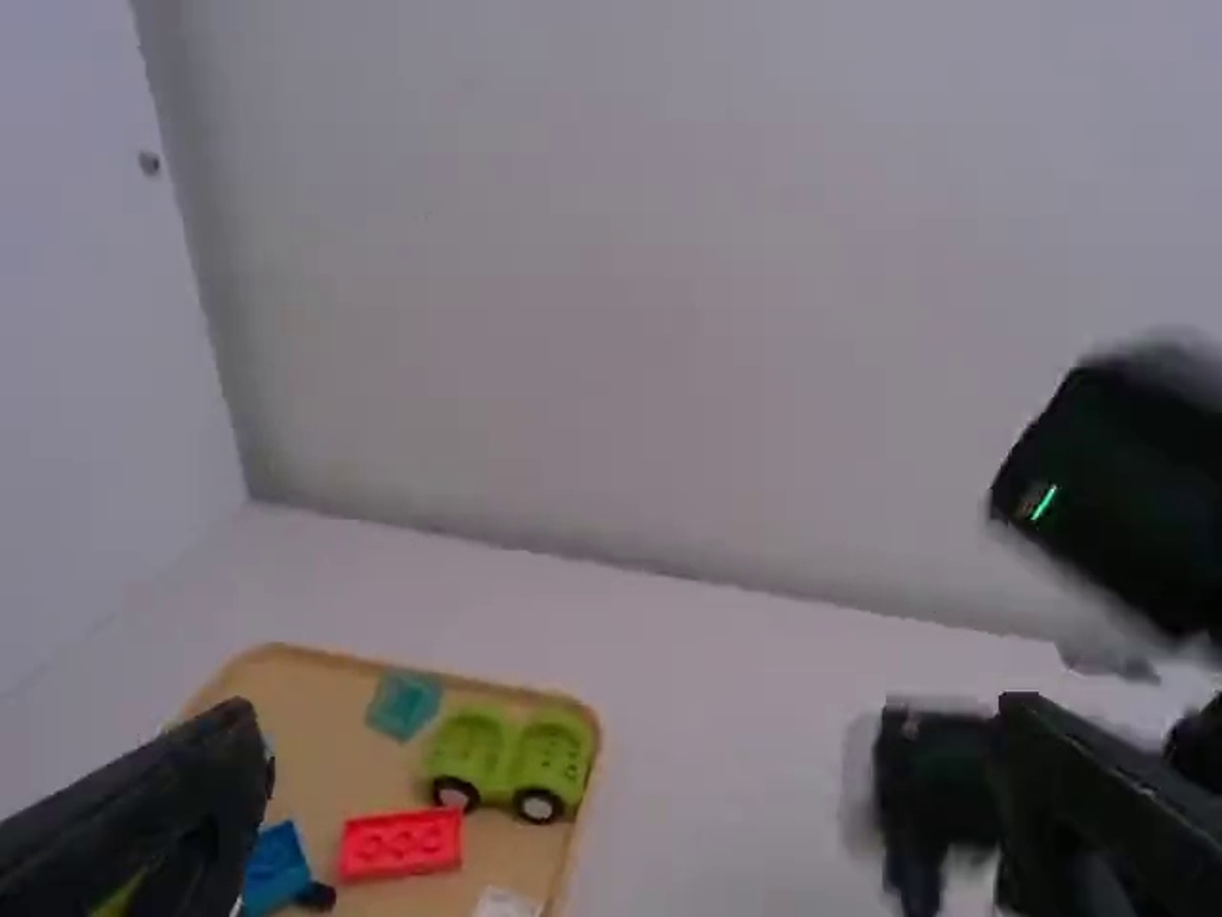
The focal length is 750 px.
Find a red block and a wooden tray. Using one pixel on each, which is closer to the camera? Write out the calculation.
Red block: at (401, 845), depth ≈ 40.0 cm
Wooden tray: at (316, 705), depth ≈ 49.2 cm
Depths: 40.0 < 49.2
Answer: red block
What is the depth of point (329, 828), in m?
0.42
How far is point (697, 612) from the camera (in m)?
0.60
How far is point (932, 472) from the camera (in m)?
0.57
